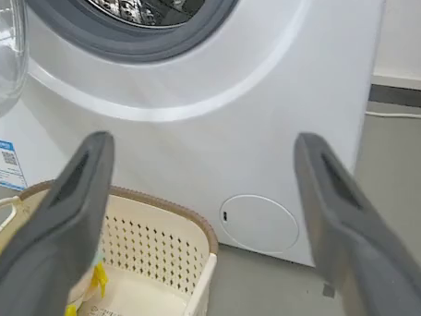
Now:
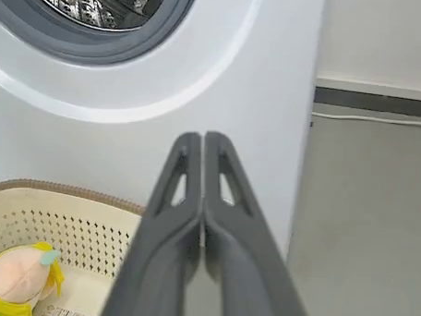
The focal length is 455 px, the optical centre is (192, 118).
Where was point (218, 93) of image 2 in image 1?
[269, 90]
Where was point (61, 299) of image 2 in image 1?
[104, 301]
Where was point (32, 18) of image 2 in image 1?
[75, 16]
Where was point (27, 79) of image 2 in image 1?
[70, 77]
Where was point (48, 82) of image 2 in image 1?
[91, 81]
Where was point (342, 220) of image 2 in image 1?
[393, 223]
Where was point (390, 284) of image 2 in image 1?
out of view
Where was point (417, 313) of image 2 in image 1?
out of view
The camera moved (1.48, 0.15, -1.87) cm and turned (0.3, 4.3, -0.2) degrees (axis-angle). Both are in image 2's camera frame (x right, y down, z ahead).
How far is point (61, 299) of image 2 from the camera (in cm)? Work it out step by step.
Match in image 1: (104, 301)
Lens distortion: small
With the camera's turn undone = (104, 301) rotated by (-0.3, -4.3, 0.2) degrees = (67, 307)
Shift in y = 307 - 299 = 8 px, too small to triangulate
Depth by eye: about 64.2 cm
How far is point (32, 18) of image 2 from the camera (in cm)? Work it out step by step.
Match in image 1: (75, 16)
Lens distortion: small
With the camera's turn undone = (75, 16) rotated by (-0.3, -4.3, 0.2) degrees = (38, 16)
Shift in x = 38 - 32 = 6 px, too small to triangulate
Depth by eye: about 61.9 cm
